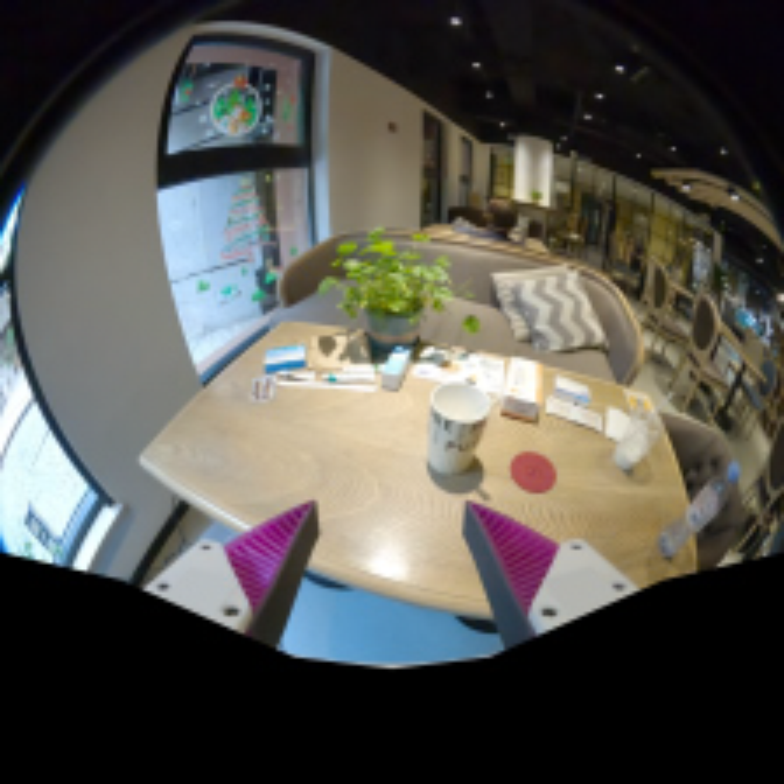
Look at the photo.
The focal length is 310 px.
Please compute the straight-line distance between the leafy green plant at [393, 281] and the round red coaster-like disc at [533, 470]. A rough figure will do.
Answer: Roughly 481 millimeters.
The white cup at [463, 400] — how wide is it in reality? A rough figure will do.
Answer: About 75 millimeters across.
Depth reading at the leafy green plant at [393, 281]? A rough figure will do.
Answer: 647 millimeters from the camera.
